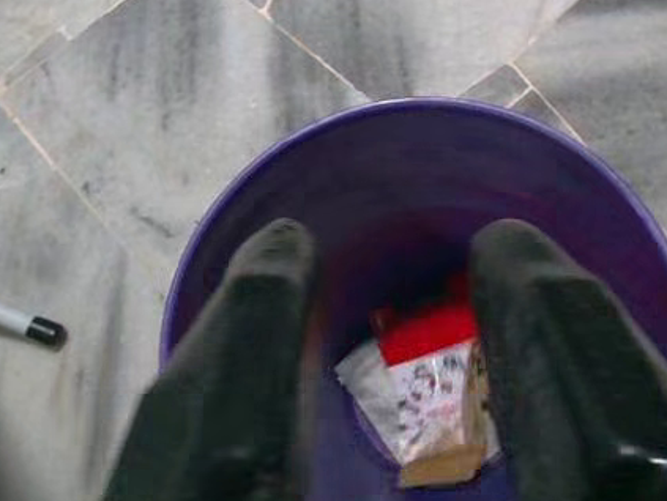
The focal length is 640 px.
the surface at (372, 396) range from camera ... 61.9cm
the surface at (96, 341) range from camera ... 75.0cm
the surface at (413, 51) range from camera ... 76.9cm
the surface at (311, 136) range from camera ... 38.7cm
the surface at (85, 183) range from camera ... 81.3cm
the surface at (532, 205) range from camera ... 42.1cm
